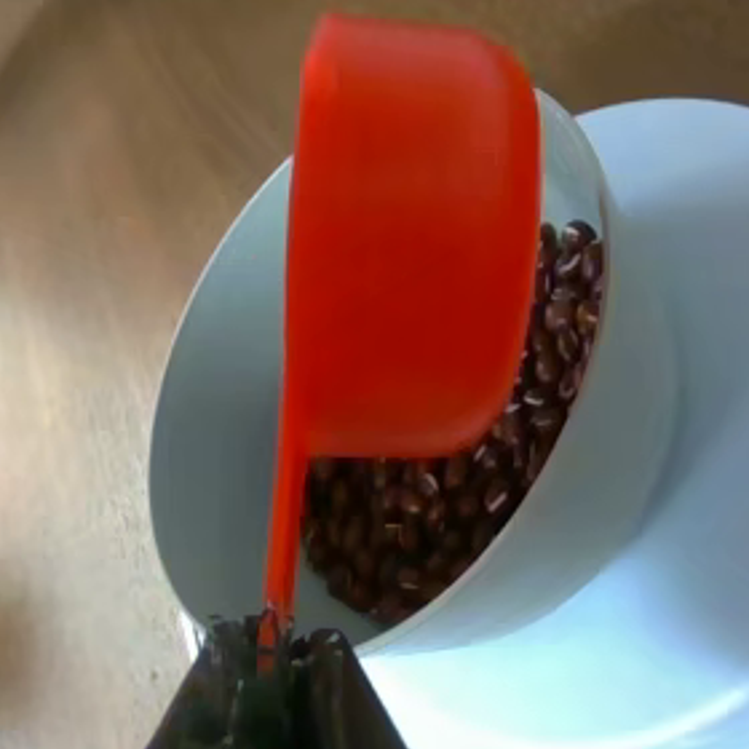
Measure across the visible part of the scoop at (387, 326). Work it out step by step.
Actual size ≈ 2.8 cm
Endpoints: (284, 320), (521, 335)
Size in pixels = √((521 - 284)² + (335 - 320)²) = 237 px
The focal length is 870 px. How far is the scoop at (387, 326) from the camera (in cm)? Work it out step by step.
Depth = focal length · actual size / size in pixels = 870 · 2.8 / 237 = 10.3 cm
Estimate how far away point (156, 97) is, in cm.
53.9
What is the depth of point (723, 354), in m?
0.158
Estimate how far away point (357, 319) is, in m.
0.100
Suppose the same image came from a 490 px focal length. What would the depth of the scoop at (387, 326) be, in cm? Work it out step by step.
Depth = focal length · actual size / size in pixels = 490 · 2.8 / 237 = 5.8 cm
